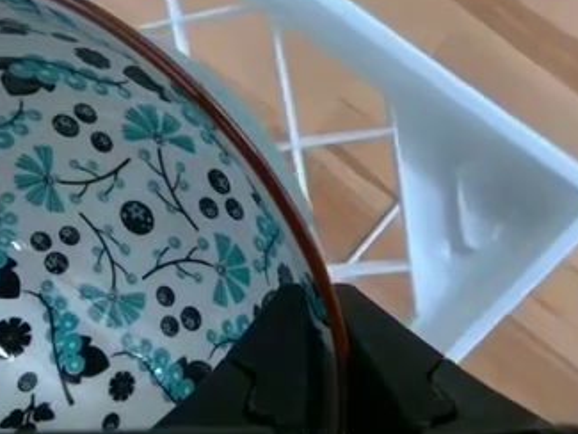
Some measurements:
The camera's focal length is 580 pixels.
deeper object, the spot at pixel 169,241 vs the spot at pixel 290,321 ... the spot at pixel 169,241
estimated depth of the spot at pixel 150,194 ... 138 mm
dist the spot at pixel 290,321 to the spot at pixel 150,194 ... 65 mm
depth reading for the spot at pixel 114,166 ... 138 mm
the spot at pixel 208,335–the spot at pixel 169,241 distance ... 25 mm
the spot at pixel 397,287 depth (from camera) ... 306 mm
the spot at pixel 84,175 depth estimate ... 141 mm
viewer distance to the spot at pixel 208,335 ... 142 mm
